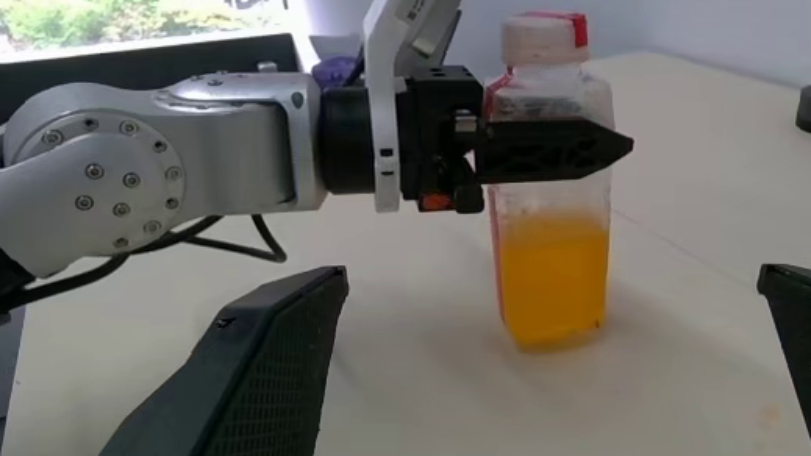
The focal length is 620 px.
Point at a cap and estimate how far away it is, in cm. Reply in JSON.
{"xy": [547, 39], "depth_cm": 25.4}
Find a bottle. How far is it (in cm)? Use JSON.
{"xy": [550, 228], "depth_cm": 29.0}
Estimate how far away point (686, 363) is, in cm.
31.2
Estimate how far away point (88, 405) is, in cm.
30.5
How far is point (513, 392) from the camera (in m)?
0.298
